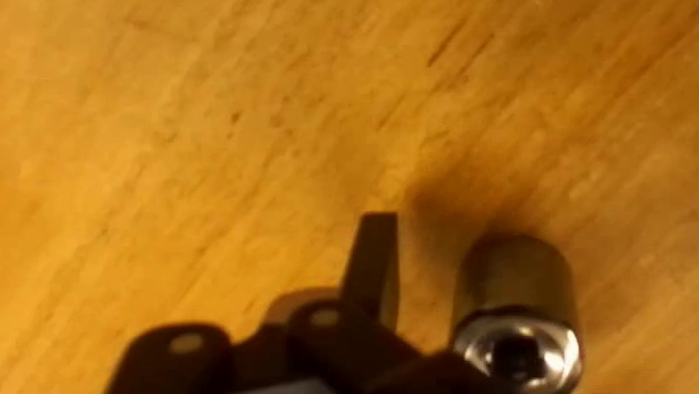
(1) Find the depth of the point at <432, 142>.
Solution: It's 15.6 centimeters away.
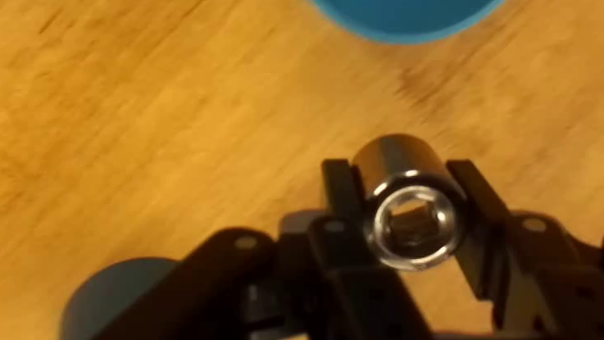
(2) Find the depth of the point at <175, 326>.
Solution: It's 9.5 centimeters away.
